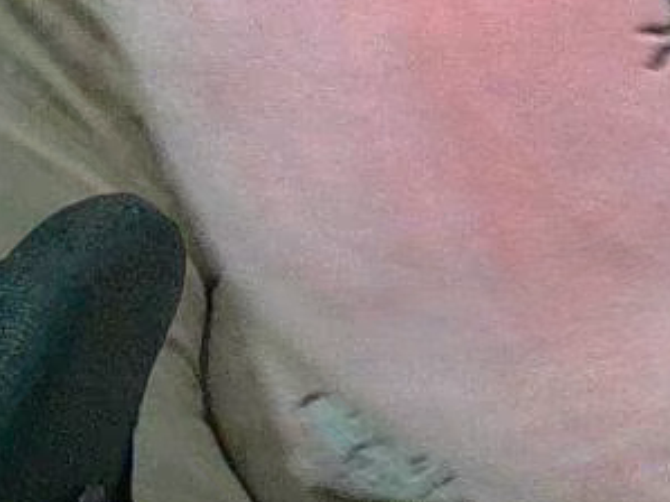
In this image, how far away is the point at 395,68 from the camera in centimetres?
24.7

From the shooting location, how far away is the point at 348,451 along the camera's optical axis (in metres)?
0.395

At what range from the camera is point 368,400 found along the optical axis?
0.352m

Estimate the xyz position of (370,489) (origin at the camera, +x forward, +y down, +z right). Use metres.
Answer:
(0.413, 0.104, 0.017)

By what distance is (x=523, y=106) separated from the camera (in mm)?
241

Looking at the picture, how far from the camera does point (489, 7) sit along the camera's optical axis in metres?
0.228

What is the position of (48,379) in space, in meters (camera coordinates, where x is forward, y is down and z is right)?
(0.071, 0.010, -0.021)

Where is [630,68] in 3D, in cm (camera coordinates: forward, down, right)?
(22.9, -4.7, 7.6)

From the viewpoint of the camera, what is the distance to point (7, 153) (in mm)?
516

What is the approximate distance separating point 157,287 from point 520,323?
0.670ft

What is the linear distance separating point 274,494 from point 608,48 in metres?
0.400

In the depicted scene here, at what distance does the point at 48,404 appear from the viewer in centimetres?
7.2

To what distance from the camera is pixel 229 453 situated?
0.589 meters

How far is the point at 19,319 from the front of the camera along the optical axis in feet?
0.237
